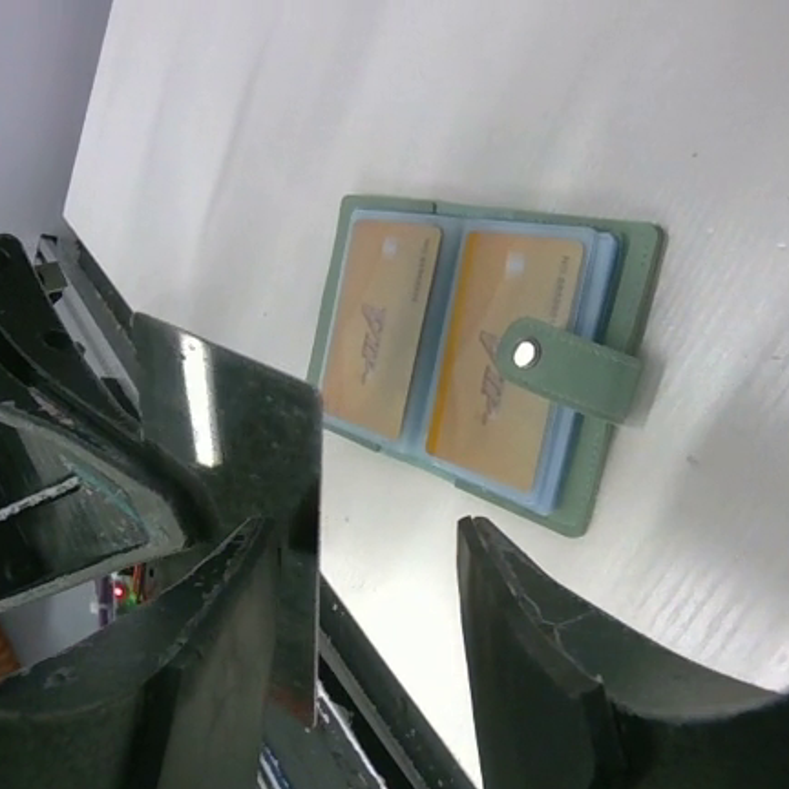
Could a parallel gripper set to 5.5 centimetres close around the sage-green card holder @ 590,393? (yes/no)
No.
